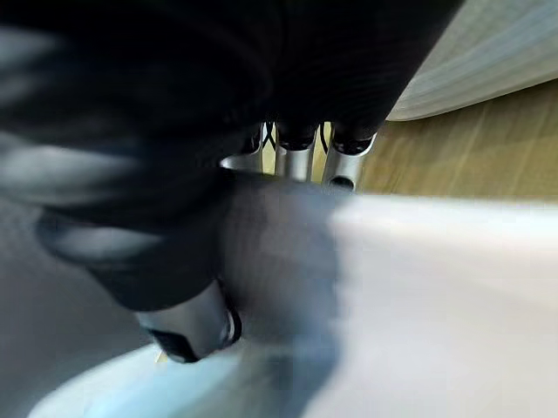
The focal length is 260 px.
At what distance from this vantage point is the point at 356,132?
0.090 m

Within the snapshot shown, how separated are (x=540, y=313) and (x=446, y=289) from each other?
0.073 feet

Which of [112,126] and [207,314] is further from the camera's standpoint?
[207,314]

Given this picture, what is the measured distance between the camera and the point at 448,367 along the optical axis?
7.2cm

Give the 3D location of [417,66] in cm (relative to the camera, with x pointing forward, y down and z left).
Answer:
(6.4, -3.7, -3.6)

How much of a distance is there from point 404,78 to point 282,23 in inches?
1.52

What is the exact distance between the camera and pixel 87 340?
65 millimetres

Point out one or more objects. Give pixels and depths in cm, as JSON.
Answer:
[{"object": "held slipper", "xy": [435, 286], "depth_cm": 7.5}]

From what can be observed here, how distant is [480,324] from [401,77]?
69 millimetres

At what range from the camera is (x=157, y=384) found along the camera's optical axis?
80mm

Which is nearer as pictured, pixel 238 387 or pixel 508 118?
pixel 238 387

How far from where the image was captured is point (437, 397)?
0.072 m

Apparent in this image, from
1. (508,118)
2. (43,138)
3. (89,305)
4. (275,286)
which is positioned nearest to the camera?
(43,138)

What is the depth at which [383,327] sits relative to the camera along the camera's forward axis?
0.252 feet

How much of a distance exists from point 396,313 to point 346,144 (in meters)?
0.063

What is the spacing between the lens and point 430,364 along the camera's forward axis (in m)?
0.073

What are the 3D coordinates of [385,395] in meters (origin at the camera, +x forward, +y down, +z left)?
(0.075, 0.051, -0.033)

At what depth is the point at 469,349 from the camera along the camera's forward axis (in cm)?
7.1
